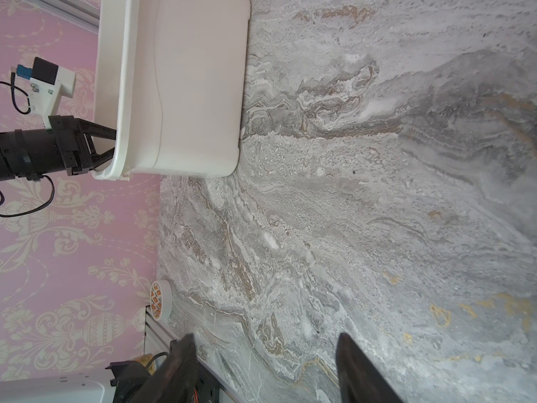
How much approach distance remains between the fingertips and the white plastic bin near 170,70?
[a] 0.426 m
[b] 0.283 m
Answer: [b]
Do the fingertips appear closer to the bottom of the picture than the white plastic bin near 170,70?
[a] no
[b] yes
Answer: [b]
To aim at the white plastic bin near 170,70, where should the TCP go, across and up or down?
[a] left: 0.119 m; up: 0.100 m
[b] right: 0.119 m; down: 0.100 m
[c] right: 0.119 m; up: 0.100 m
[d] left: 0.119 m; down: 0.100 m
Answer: [a]
